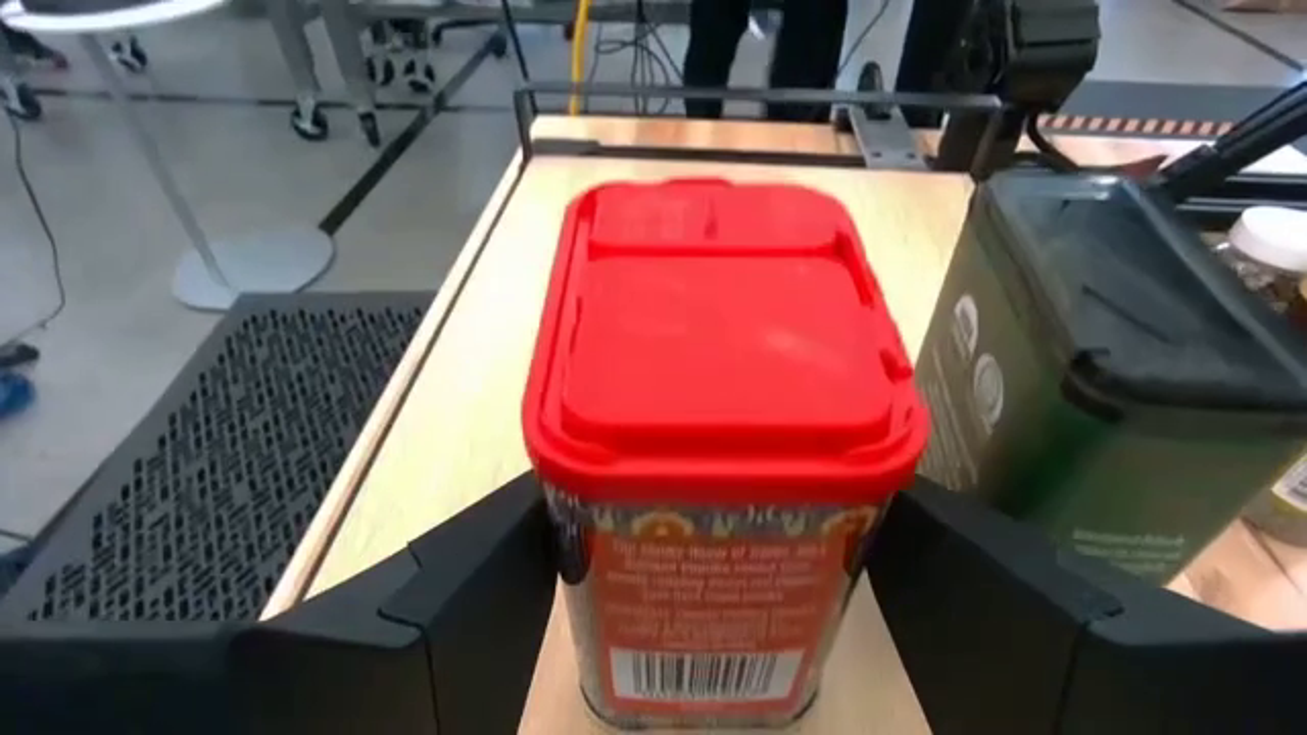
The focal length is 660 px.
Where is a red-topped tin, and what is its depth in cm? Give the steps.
Pixel: (713, 409)
Edges: (527, 453), (922, 453)
Apparent size = 922 − 527 = 395 px
Real size ≈ 4.6 cm
Depth = focal length × real size ÷ apparent size = 660 × 4.6 ÷ 395 = 7.7 cm
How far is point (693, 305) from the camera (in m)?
0.086
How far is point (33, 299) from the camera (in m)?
1.667
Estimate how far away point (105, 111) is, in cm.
255.2
